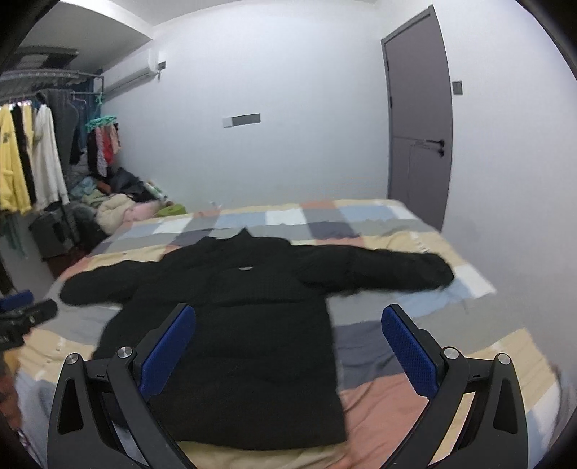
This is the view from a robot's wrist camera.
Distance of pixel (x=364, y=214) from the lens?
I'd say 99.0 cm.
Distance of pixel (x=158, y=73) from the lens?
I'd say 141.9 cm.
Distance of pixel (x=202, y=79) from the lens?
I'd say 153.4 cm.
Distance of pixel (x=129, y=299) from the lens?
I'd say 52.5 cm.
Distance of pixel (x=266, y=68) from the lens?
I'd say 153.6 cm.
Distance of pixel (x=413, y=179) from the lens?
I'd say 158.5 cm.
